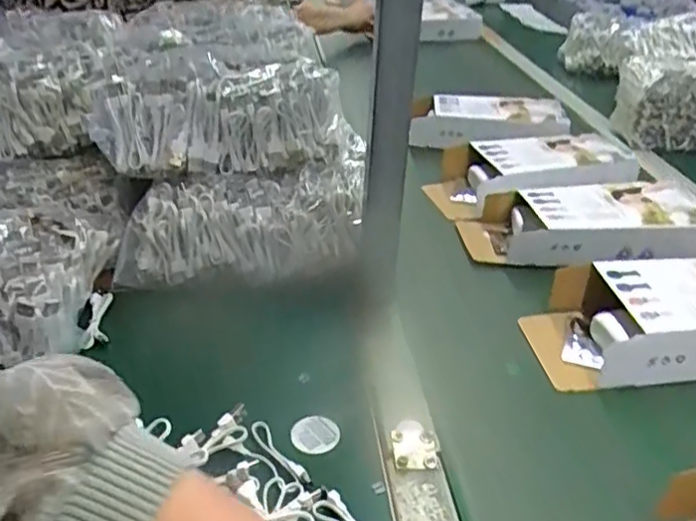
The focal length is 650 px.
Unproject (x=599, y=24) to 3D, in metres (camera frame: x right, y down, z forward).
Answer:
(0.470, -0.442, 1.214)

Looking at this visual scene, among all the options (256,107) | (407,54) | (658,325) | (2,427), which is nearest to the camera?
(2,427)

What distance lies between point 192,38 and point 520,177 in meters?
0.41

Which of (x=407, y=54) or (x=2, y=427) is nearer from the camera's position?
(x=2, y=427)

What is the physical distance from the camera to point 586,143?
826 mm

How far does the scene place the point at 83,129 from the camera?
64.2 cm

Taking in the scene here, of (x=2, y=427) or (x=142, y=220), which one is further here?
(x=142, y=220)

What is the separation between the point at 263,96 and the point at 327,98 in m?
0.06

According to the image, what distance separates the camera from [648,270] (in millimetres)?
580

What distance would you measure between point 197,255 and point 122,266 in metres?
0.07

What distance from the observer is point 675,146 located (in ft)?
3.06

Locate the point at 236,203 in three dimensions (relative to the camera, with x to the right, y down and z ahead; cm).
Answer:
(-10.3, -5.3, 59.6)

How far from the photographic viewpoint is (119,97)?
1.795ft

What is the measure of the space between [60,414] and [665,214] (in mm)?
615

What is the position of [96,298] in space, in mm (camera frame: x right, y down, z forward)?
(-225, 34, 582)

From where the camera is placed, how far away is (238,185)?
1.959 feet

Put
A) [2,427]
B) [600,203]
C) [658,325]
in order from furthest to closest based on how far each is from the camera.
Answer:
[600,203] → [658,325] → [2,427]

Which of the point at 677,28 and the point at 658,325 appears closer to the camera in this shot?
the point at 658,325

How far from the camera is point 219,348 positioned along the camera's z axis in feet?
2.03

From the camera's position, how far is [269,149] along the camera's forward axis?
604 mm

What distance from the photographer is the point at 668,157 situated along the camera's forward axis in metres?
0.95

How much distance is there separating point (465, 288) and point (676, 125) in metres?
0.47

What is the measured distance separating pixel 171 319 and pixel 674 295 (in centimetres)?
44.6
